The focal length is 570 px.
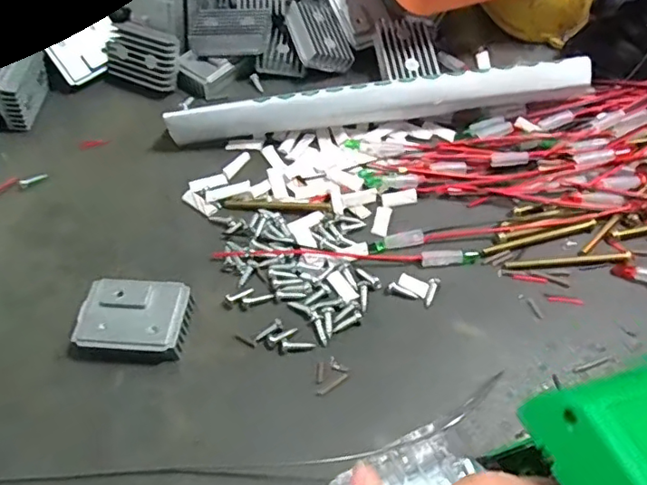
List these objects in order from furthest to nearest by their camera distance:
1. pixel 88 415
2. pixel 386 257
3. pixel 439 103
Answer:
pixel 439 103, pixel 386 257, pixel 88 415

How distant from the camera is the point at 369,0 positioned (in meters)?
0.36

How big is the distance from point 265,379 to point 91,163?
16.9cm

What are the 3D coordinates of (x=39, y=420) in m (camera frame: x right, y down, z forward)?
(-0.116, 0.073, 0.234)

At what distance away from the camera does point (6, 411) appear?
23.6cm

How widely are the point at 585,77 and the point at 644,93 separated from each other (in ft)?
0.14

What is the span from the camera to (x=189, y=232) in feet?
0.95

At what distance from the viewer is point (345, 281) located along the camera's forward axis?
263 millimetres

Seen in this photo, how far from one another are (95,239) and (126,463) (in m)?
0.12

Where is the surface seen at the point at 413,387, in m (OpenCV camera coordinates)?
(0.037, 0.059, 0.233)

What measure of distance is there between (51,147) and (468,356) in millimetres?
258

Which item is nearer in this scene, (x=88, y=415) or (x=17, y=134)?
(x=88, y=415)

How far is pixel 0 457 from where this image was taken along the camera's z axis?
0.22 m

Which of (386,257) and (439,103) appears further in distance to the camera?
(439,103)

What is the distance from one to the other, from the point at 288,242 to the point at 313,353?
5.8 cm

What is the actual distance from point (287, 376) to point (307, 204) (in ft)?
0.30

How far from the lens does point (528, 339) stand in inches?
9.59

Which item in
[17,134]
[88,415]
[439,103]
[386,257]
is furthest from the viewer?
[17,134]

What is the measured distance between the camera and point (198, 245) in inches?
11.16

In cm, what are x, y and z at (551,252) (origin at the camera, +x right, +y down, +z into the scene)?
(10.7, 0.4, 26.9)

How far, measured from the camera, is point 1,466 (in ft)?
0.73

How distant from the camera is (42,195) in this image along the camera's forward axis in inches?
12.19

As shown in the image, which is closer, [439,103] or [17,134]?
[439,103]
